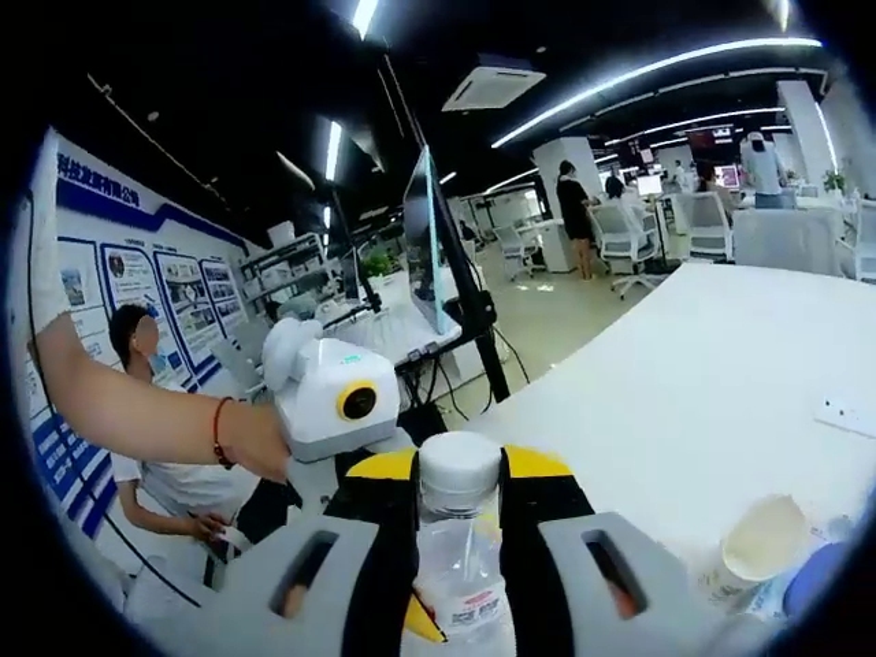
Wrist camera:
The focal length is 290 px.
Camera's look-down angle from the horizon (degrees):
17 deg
